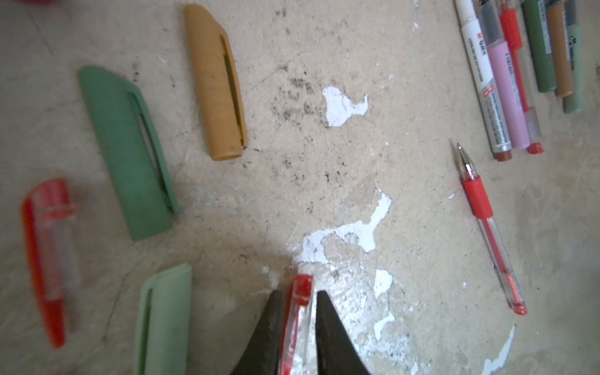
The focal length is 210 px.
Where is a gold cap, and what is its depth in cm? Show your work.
Location: (214, 84)
Edge pixels: (194, 84), (238, 76)
Span in pixels = √((238 - 194)² + (84 - 76)²) = 45 px
True span ≈ 1.8 cm
Distance = focal length × true span / span in pixels = 210 × 1.8 / 45 = 8.4 cm
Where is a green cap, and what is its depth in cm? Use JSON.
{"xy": [128, 152], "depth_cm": 7.2}
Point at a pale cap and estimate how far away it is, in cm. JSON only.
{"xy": [162, 318], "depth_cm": 7.4}
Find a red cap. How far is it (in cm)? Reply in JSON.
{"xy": [294, 327], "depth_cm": 9.9}
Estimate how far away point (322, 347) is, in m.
0.078
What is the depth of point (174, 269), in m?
0.078
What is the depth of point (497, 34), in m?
0.161
